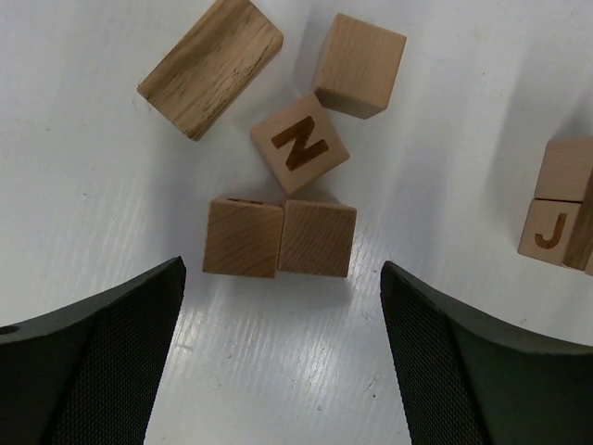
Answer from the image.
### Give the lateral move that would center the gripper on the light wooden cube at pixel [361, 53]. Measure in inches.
right by 1.2 in

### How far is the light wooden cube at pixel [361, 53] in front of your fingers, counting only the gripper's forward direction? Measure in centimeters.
6.0 cm

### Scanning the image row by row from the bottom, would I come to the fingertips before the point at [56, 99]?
yes

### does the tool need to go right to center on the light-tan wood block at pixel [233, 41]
no

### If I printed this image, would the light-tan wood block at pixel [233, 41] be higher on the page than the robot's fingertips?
yes

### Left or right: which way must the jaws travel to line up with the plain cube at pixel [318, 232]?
right

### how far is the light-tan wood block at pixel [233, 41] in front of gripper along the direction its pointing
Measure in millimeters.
73 mm

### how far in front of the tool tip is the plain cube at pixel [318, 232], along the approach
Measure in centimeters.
1.1 cm

